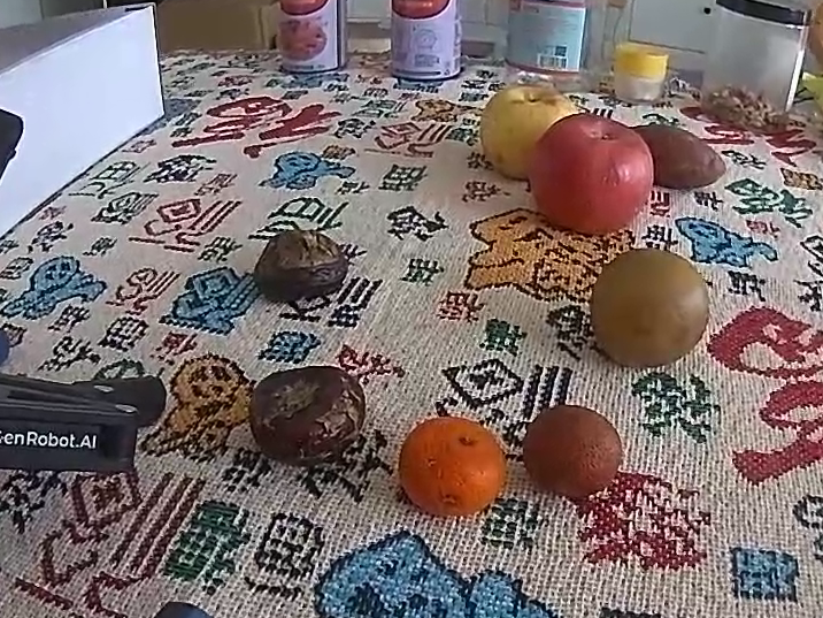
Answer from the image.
1. the red apple at pixel column 590, row 165 how wide
Measure in centimetres. No need to be exact. Answer in a sentence.
The width across the red apple at pixel column 590, row 165 works out to 7 cm.
2. narrower than 10 cm, the green-brown round fruit at pixel column 647, row 295? (Y/N)
Y
3. i need the depth for the green-brown round fruit at pixel column 647, row 295
Measure in centimetres. No need to be exact. Answer in a sentence.
The z-distance from the camera to the green-brown round fruit at pixel column 647, row 295 is 27 cm.
4. which is nearer, the red apple at pixel column 590, row 165 or the small brown fruit at pixel column 302, row 414
Answer in a sentence.
Depth-wise, of the red apple at pixel column 590, row 165 and the small brown fruit at pixel column 302, row 414, the nearer is the small brown fruit.
